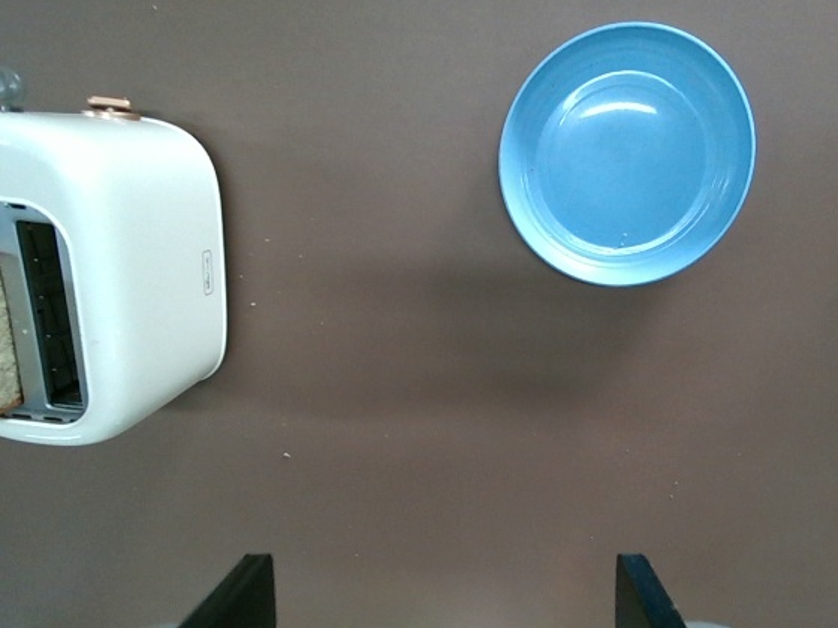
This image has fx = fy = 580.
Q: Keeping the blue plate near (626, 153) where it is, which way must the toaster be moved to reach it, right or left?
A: Right.
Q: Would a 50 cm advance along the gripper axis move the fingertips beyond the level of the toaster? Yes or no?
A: Yes.
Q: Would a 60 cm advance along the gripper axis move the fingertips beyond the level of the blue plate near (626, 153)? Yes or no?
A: Yes.
